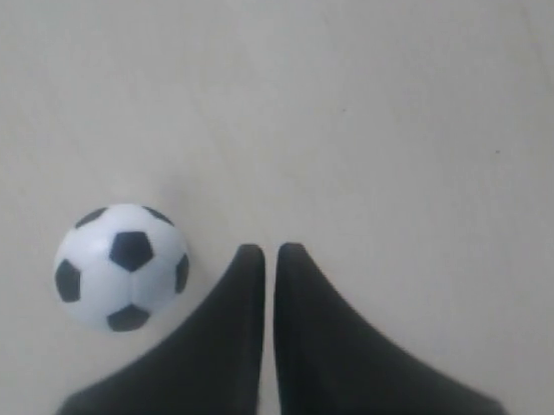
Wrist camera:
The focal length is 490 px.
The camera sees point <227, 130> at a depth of 5.2 in.
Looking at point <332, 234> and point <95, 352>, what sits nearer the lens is point <332, 234>.
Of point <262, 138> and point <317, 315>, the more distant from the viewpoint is point <262, 138>.
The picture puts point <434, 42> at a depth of 4.4 in.
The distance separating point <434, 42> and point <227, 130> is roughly 2.2 in.
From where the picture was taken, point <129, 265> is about 4.7 in away.
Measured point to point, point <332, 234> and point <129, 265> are 2.2 in apart.
